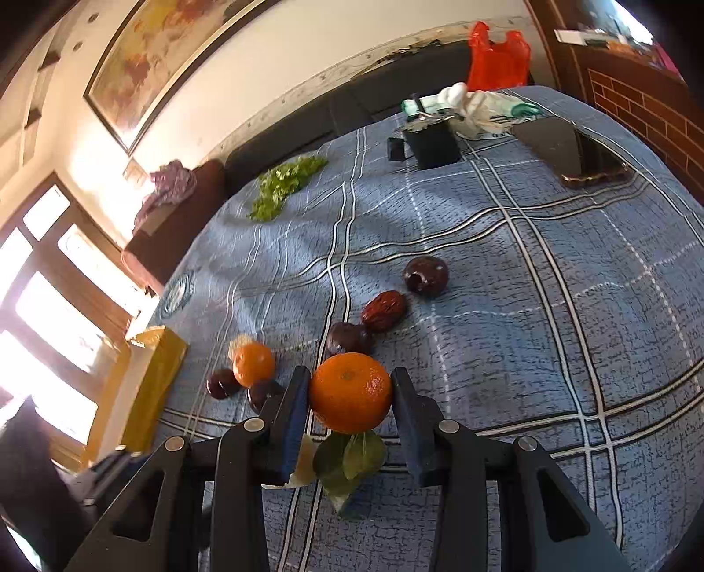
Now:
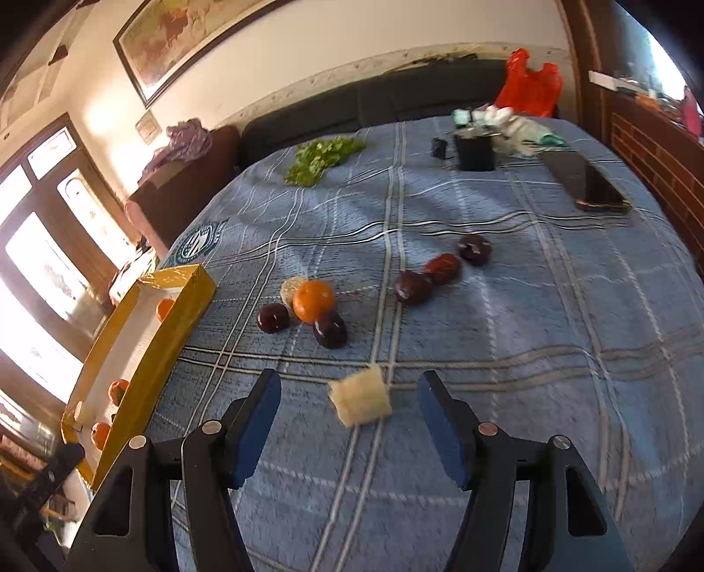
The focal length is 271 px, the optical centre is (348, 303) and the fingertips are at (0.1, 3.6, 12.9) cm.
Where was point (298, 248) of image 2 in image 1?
[248, 299]
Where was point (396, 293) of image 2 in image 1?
[329, 351]
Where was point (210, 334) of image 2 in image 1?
[182, 397]
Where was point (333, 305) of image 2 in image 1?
[273, 367]
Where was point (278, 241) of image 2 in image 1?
[234, 292]
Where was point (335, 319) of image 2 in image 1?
[272, 385]
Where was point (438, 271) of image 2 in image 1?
[375, 318]
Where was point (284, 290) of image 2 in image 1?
[231, 351]
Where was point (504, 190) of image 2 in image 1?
[469, 184]
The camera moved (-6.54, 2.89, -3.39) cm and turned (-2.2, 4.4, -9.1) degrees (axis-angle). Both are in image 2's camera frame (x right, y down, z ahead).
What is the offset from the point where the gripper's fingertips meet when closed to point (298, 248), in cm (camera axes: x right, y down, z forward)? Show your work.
Same point in image 1: (248, 299)
Lens distortion: small
Without the rotation = (248, 299) rotated by (2.2, -4.4, 9.1) degrees = (226, 270)
Parallax in x = 226 - 298 = -72 px
Pixels from centre = 226 - 348 = -122 px
Depth = (focal length * move right - pixels from centre * move ahead) / parallax = (271 * (-6.54) - (-122) * (-3.39)) / (-72) = (-1772.34 - 413.58) / (-72) = -2185.92 / (-72) = 30.4 cm
Right of the camera ≈ -5.8 cm
Down from the camera ≈ -6.4 cm
From the fingertips = (right, down, depth) - fingertips = (-5.8, -6.4, 30.4) - (0.1, 3.6, 12.9) = (-5.9, -10.0, 17.5) cm
Is that point where the fingertips would close? no
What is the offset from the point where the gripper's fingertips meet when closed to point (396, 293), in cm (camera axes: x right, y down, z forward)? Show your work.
Same point in image 1: (329, 351)
Lens distortion: small
Without the rotation = (329, 351) rotated by (2.2, -4.4, 9.1) degrees = (302, 336)
Parallax in x = 302 - 396 = -94 px
Pixels from centre = 302 - 348 = -46 px
Depth = (focal length * move right - pixels from centre * move ahead) / parallax = (271 * (-6.54) - (-46) * (-3.39)) / (-94) = (-1772.34 - 155.94) / (-94) = -1928.28 / (-94) = 20.5 cm
Right of the camera = (x - centre x) * depth / focal length = (396 - 348) * 20.5 / 271 = 3.6 cm
Down from the camera = (y - centre y) * depth / focal length = (293 - 303) * 20.5 / 271 = -0.8 cm
From the fingertips = (right, down, depth) - fingertips = (3.6, -0.8, 20.5) - (0.1, 3.6, 12.9) = (3.5, -4.4, 7.6) cm
Is that point where the fingertips would close? no
